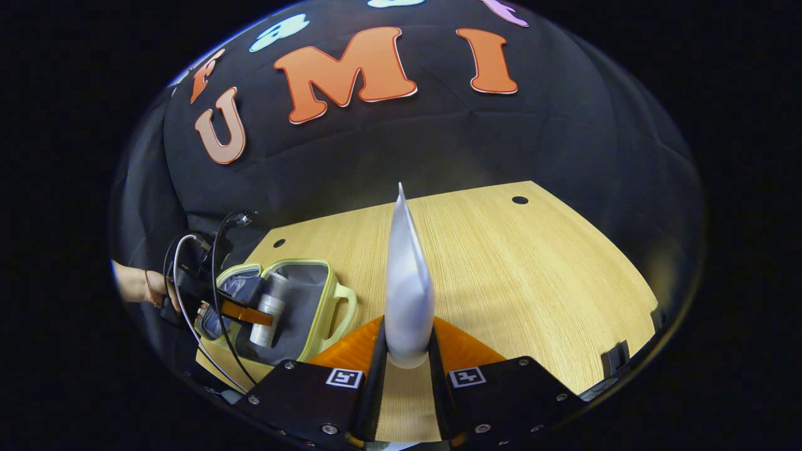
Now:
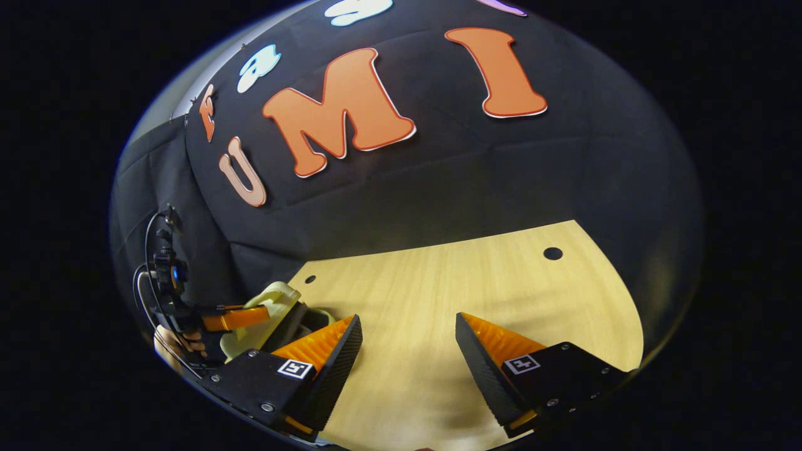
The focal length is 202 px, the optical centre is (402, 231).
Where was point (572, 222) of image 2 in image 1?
[531, 182]
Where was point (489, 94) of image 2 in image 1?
[476, 74]
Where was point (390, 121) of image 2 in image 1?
[397, 81]
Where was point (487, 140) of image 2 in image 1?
[469, 107]
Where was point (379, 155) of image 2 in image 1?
[377, 108]
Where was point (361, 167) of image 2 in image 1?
[358, 117]
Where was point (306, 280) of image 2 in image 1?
[274, 245]
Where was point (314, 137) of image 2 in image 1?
[322, 87]
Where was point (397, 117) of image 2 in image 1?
[404, 79]
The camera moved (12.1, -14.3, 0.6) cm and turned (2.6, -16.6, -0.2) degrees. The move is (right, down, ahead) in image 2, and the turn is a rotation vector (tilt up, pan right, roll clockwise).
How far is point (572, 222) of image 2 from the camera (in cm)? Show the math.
Match in image 1: (531, 182)
Lens distortion: too large to triangulate
Depth by eye ≈ 47.4 cm
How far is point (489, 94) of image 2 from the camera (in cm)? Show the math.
Match in image 1: (476, 74)
Lens distortion: too large to triangulate
Depth by eye ≈ 30.1 cm
